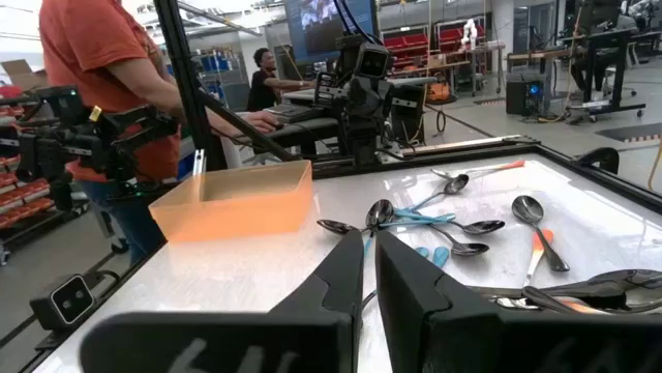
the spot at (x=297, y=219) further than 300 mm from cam yes
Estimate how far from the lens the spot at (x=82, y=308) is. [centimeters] 38.7 cm
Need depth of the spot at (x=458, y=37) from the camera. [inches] 182.2 in
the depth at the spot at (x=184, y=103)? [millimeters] 705 mm
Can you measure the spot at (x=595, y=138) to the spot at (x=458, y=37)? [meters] 2.237 m
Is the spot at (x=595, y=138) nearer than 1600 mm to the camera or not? no
